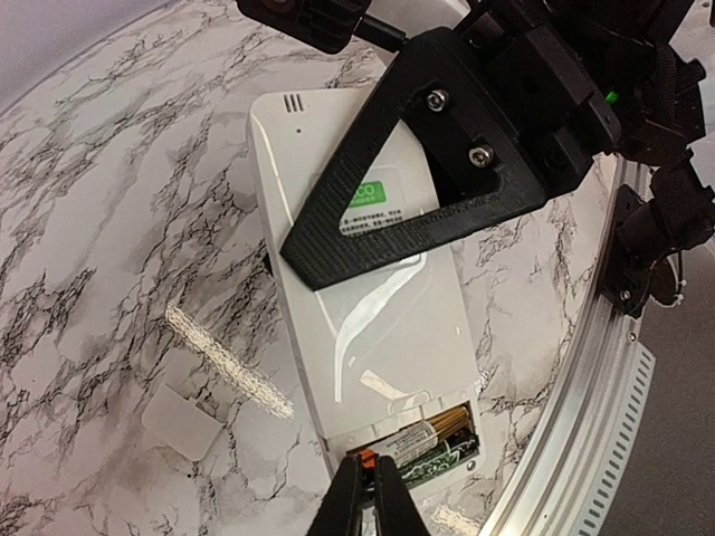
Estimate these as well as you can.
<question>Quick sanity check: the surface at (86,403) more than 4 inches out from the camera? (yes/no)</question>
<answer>yes</answer>
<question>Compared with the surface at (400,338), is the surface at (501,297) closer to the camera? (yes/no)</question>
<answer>no</answer>
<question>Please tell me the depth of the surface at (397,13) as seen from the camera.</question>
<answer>4.9 inches</answer>
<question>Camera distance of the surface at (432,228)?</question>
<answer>4.0 inches</answer>
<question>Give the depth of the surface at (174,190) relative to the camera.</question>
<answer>12.1 inches</answer>
